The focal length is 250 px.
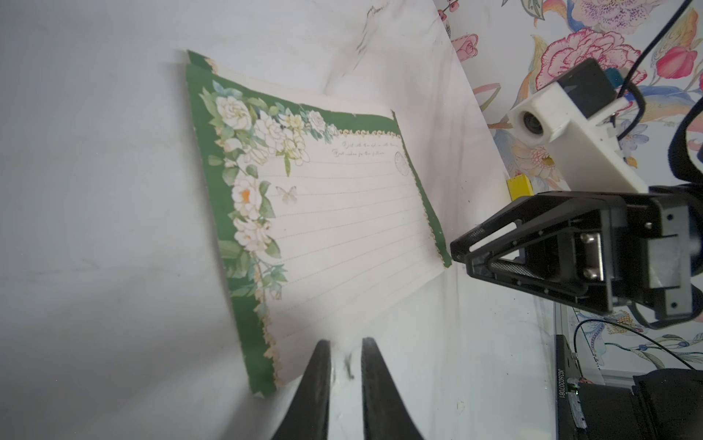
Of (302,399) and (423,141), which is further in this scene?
(423,141)

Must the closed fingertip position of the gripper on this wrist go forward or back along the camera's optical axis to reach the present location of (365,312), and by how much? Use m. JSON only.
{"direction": "forward", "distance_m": 0.040}

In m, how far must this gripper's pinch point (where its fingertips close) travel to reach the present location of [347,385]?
0.03

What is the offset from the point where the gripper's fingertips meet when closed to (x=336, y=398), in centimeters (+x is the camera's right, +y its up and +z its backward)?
(-0.6, -2.8, -1.7)

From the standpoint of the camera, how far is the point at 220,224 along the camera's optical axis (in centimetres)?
9.5

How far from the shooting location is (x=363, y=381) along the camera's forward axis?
0.275 feet

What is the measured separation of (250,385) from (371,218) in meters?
0.10

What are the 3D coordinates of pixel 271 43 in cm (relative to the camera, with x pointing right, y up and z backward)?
(-4.4, 9.2, -14.2)

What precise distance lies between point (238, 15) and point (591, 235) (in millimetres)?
229

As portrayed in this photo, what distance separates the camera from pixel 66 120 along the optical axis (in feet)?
0.25

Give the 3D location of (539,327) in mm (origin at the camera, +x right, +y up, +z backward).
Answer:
(273, -151, -351)

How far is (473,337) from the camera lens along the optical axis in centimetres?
21.3

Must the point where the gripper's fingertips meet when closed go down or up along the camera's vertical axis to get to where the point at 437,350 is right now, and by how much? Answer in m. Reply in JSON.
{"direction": "down", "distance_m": 0.039}

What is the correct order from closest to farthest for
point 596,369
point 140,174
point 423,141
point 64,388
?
point 64,388, point 140,174, point 423,141, point 596,369

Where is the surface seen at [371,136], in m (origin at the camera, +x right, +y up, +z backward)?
(0.017, 0.054, -0.182)

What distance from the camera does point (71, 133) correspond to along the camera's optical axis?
7.5cm

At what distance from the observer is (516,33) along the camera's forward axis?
0.47 meters

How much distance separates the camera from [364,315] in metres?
0.13

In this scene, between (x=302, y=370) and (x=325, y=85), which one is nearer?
(x=302, y=370)

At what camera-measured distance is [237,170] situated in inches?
4.11

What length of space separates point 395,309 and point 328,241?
0.06 m

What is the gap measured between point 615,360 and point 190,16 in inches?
35.31

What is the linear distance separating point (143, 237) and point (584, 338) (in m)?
0.81

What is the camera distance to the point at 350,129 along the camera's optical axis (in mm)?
168

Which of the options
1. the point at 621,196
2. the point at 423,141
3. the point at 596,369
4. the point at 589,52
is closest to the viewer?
the point at 621,196

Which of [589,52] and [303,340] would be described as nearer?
[303,340]

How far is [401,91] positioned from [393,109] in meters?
0.04
